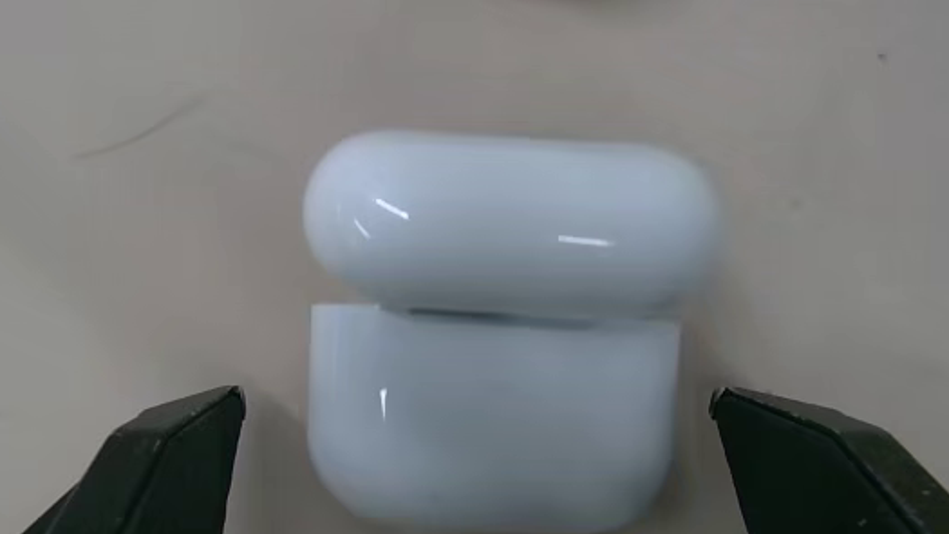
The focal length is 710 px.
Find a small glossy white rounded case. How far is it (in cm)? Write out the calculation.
Pixel: (499, 399)
Edge pixels: (494, 529), (516, 139)
Apparent span = √((516 − 494)² + (529 − 139)²) = 391 px
Actual span ≈ 4.6 cm
Depth = focal length × actual span / apparent span = 710 × 4.6 / 391 = 8.4 cm
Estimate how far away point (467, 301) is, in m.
0.080
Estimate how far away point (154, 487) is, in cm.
7.0
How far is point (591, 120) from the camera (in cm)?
10.3
